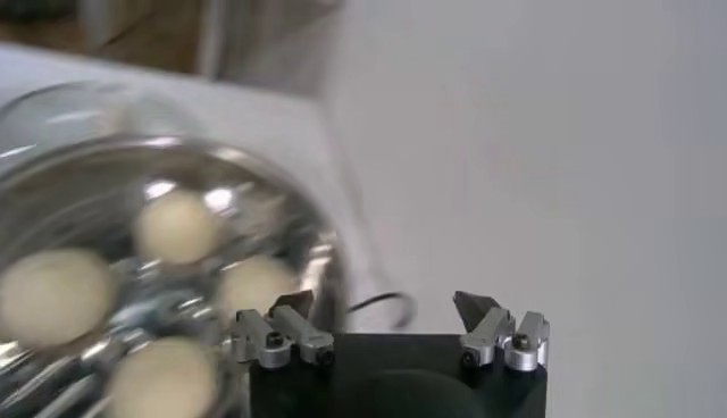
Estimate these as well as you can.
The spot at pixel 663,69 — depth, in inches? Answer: 12.2 in
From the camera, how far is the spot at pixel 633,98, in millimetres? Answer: 331 mm
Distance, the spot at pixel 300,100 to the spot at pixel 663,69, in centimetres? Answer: 67.8 cm
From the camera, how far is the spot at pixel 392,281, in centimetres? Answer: 65.0 cm
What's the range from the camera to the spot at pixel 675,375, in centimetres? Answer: 30.6 cm
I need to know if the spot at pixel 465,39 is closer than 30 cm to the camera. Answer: nope
